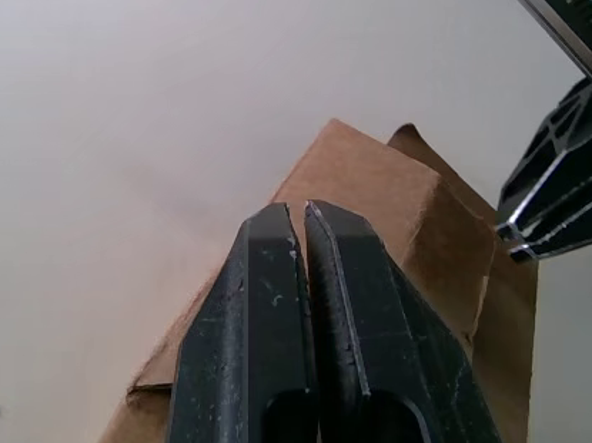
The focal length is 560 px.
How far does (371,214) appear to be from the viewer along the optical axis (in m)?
0.126

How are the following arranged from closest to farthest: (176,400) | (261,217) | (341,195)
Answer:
(176,400), (261,217), (341,195)

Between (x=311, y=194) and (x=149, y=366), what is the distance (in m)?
0.054

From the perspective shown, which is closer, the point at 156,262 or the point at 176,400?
the point at 176,400

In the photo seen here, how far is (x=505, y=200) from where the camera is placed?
0.113m

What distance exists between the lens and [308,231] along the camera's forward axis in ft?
0.285

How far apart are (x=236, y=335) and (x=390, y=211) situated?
0.225 feet

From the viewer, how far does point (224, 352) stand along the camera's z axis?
0.064m

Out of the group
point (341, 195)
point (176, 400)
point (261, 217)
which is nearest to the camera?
point (176, 400)

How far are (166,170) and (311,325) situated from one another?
0.460 ft

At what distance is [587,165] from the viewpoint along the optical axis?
0.108 m

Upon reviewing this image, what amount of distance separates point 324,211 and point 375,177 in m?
0.049

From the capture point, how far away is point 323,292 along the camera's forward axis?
74mm

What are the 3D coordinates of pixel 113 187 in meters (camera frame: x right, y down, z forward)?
(-0.062, -0.012, 0.186)

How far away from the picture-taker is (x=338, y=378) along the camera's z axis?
0.209ft

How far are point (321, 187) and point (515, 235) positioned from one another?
0.142 ft

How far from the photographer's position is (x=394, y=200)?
0.128 m

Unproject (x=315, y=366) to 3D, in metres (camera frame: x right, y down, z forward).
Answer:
(0.002, 0.016, 0.062)

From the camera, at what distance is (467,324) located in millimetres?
126

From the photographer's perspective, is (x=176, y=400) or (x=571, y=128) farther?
(x=571, y=128)

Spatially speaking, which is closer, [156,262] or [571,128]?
[571,128]

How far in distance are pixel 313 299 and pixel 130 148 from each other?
144 mm

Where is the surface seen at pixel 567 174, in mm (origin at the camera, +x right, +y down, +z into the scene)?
(50, -9, 108)
